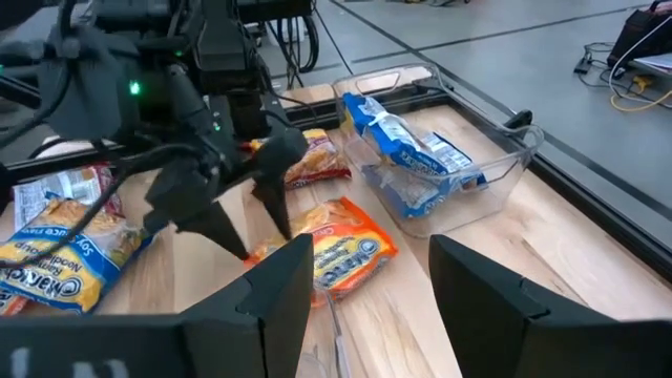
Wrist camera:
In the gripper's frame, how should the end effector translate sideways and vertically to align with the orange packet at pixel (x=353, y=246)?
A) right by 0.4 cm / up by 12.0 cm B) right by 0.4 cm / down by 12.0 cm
B

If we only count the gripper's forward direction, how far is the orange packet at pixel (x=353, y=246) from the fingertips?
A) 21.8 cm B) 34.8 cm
A

